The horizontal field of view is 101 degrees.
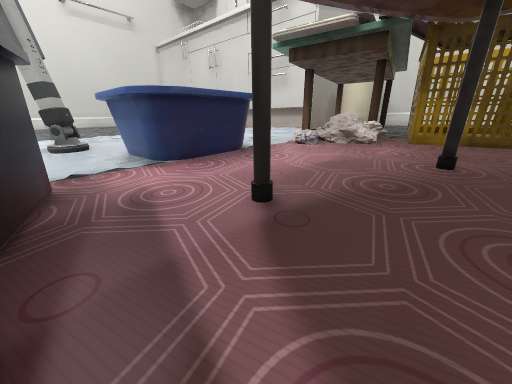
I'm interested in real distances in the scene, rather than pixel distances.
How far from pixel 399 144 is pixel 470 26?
12.51 inches

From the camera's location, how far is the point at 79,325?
104 mm

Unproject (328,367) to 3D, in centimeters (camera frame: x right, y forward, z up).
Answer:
(2.9, 8.5, -7.0)

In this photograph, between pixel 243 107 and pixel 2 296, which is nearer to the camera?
pixel 2 296

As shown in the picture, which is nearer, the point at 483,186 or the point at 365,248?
the point at 365,248

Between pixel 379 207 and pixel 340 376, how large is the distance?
0.612ft

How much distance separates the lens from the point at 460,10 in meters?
0.410

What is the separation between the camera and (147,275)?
0.136 m

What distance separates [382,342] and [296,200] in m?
0.167

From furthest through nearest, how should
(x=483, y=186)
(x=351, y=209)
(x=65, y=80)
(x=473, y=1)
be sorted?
1. (x=65, y=80)
2. (x=473, y=1)
3. (x=483, y=186)
4. (x=351, y=209)

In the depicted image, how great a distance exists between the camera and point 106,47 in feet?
7.334

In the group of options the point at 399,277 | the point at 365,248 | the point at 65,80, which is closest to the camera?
the point at 399,277

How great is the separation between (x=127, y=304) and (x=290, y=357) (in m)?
0.089

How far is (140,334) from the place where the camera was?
0.326 feet

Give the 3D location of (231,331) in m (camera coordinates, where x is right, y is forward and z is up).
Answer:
(-0.012, 0.100, -0.066)

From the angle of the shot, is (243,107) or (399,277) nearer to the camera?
(399,277)

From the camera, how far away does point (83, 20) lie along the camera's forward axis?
206.0cm

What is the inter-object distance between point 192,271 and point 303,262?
0.075 metres

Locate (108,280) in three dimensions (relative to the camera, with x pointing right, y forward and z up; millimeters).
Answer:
(-92, 132, -55)

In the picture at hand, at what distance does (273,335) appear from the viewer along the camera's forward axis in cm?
9.8

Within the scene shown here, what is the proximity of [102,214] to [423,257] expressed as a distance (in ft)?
0.949

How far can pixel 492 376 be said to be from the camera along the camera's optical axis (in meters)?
0.082

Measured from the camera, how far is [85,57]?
6.976ft
